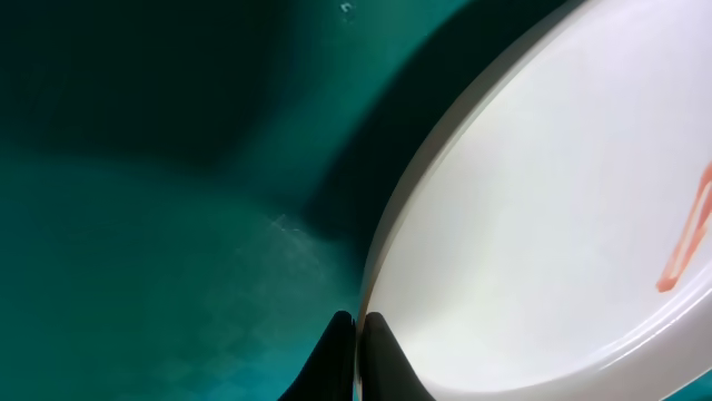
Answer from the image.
Q1. From the viewpoint of this shot, is the surface at [604, 344] under 11 cm away?
A1. No.

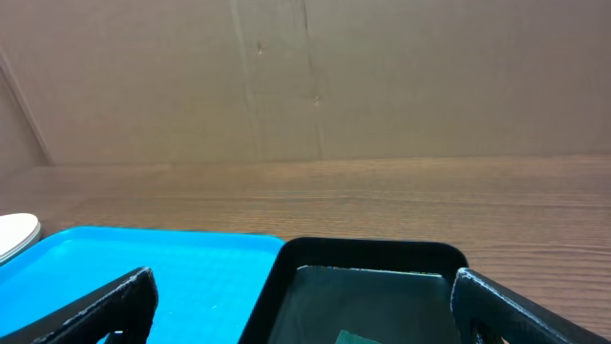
Q2. From the viewpoint of this shot, is the surface at [577, 37] under 30 cm away?
A2. No.

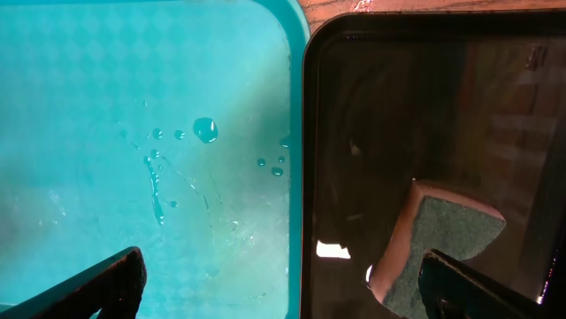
Q3. From the viewpoint of this shot, is the surface at [231, 18] under 30 cm away?
A3. Yes.

